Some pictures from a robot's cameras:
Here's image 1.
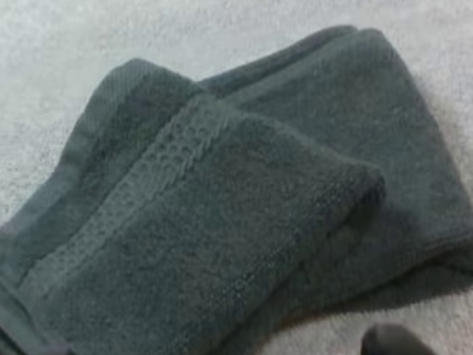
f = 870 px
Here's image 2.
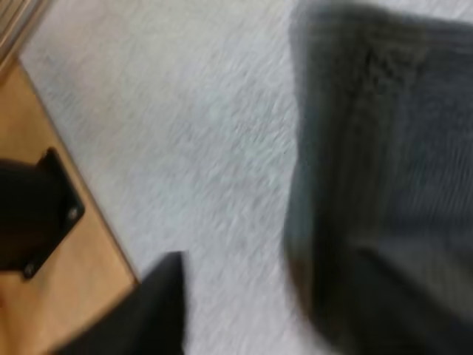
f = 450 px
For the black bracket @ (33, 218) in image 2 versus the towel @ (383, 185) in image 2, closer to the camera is the towel.
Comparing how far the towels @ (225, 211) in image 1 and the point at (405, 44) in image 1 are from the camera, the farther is the point at (405, 44) in image 1.
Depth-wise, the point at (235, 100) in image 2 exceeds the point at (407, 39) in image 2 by 5.8 centimetres.
